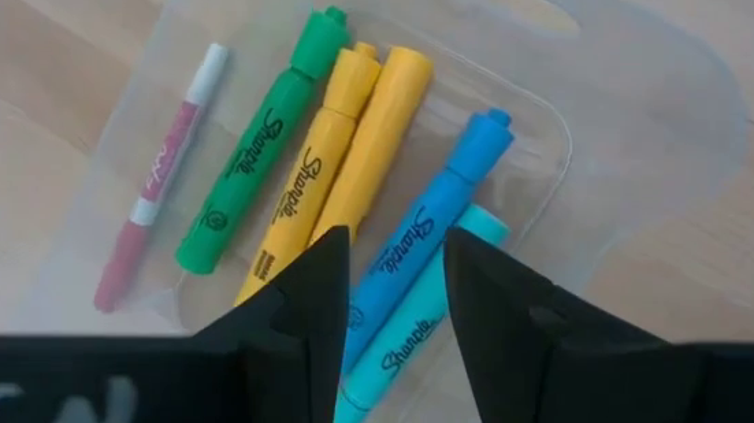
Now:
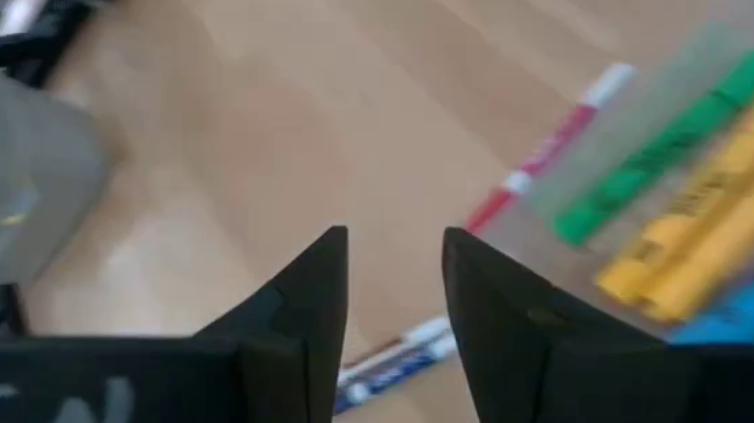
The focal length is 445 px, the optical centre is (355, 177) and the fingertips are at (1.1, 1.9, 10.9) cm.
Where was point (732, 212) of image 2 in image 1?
[327, 202]
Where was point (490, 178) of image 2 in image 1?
[116, 212]
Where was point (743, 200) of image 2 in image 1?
[334, 185]
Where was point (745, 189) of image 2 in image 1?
[335, 173]
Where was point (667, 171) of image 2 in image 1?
[266, 169]
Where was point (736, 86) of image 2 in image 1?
[304, 57]
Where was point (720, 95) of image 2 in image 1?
[294, 69]
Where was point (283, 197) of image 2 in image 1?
out of view
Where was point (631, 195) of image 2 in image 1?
[239, 204]
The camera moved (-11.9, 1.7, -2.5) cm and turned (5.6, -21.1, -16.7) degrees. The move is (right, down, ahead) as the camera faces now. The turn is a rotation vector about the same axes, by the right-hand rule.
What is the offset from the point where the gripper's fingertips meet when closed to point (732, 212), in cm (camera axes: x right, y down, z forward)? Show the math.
Same point in image 1: (327, 202)
Lens distortion: small
Without the rotation = (327, 202) rotated by (-5.6, 21.1, 16.7) degrees = (480, 263)
Disparity in x = 480 - 732 = -252 px
Pixels from centre = 480 - 355 = 125 px
Depth = (focal length × move right - pixels from centre × move ahead) / disparity = (445 × (-11.9) - 125 × (-2.5)) / (-252) = (-5295.5 - (-312.5)) / (-252) = -4983 / (-252) = 19.8 cm
Right of the camera ≈ 17.0 cm
Down from the camera ≈ 1.6 cm
From the fingertips = (right, down, depth) - fingertips = (17.0, 1.6, 19.8) - (1.1, 1.9, 10.9) = (15.9, -0.3, 8.9) cm
Between the fingers? no
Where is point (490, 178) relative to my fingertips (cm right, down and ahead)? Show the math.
Same point in image 1: (116, 212)
Lens distortion: small
Without the rotation = (116, 212) rotated by (-5.6, 21.1, 16.7) degrees = (291, 209)
Disparity in x = 291 - 490 = -199 px
Pixels from centre = 291 - 355 = -64 px
Depth = (focal length × move right - pixels from centre × move ahead) / disparity = (445 × (-11.9) - (-64) × (-2.5)) / (-199) = (-5295.5 - 160) / (-199) = -5455.5 / (-199) = 27.4 cm
Right of the camera = (x - centre x) × depth / focal length = (490 - 355) × 27.4 / 445 = 8.3 cm
Down from the camera = (y - centre y) × depth / focal length = (178 - 177) × 27.4 / 445 = 0.1 cm
From the fingertips = (right, down, depth) - fingertips = (8.3, 0.1, 27.4) - (1.1, 1.9, 10.9) = (7.2, -1.8, 16.5) cm
Between the fingers? no
